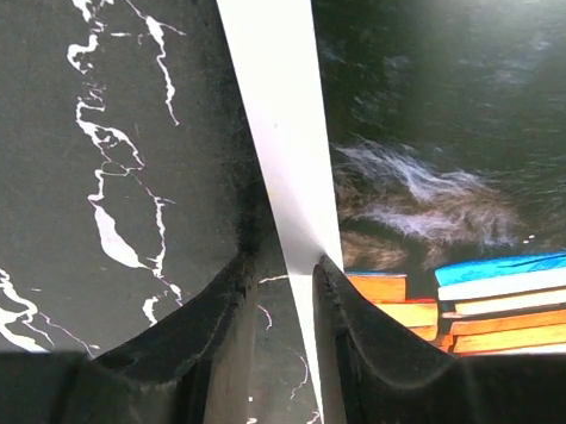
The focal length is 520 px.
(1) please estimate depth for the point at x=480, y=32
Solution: ~9.4 centimeters.
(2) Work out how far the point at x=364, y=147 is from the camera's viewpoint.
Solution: ~11.5 centimeters.
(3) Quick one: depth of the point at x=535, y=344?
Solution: ~17.6 centimeters.
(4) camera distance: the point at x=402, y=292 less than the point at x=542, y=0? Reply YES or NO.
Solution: NO.
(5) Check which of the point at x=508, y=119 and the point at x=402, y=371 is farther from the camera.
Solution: The point at x=508, y=119.
